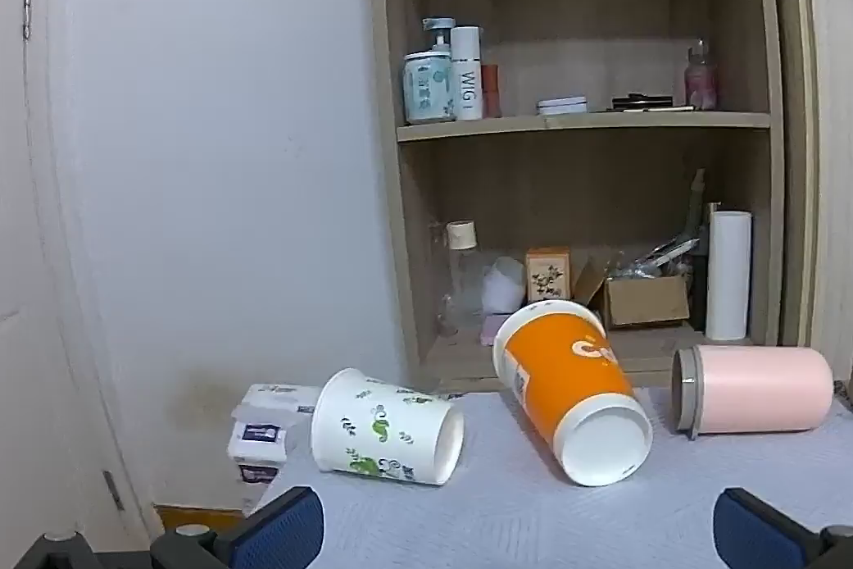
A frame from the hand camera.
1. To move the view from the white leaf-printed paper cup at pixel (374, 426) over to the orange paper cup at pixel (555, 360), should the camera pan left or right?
Right
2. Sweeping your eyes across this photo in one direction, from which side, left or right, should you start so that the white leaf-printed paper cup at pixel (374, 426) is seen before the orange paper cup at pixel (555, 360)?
Left
